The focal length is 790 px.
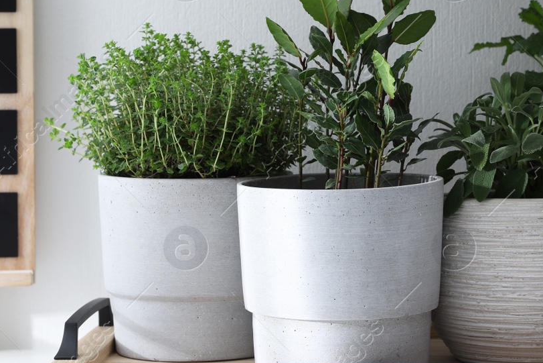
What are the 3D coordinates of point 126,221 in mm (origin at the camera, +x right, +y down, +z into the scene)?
(-154, 41, 862)

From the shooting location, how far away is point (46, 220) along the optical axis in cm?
108

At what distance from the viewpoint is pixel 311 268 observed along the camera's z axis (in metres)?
0.75

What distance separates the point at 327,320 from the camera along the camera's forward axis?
76 cm

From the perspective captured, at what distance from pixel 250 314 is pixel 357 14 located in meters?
0.36

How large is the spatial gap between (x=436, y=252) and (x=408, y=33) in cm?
22

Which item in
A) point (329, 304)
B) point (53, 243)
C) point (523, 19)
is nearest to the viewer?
point (329, 304)

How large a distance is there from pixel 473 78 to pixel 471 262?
1.04ft

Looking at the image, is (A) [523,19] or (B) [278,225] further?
(A) [523,19]

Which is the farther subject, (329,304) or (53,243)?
(53,243)

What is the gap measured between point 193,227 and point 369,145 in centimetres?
21

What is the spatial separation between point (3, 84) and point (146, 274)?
0.36 m

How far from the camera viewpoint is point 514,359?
2.63ft

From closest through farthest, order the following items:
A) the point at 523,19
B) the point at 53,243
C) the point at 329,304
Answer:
the point at 329,304
the point at 523,19
the point at 53,243

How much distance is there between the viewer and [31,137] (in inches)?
41.7

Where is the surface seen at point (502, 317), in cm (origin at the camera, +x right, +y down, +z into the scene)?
(23, 13, 79)

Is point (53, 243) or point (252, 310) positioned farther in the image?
point (53, 243)

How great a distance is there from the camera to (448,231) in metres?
0.81

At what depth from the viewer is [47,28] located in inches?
41.6

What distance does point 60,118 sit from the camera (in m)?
1.06

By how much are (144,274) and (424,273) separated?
0.30 meters

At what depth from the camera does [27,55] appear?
1047mm

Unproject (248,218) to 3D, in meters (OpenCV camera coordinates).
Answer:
(-0.02, 0.04, 0.78)
